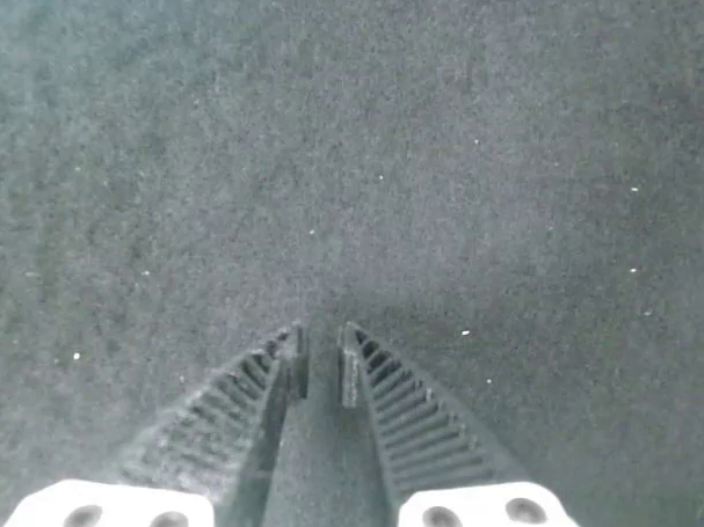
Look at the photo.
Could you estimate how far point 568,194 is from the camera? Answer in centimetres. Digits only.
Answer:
15.4
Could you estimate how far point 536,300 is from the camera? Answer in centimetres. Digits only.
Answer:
15.0
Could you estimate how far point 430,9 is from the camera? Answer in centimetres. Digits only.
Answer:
15.9
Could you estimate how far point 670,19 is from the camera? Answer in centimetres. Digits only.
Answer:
16.0
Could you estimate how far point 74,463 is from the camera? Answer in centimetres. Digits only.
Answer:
13.8
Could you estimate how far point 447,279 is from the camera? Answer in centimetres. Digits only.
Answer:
15.1
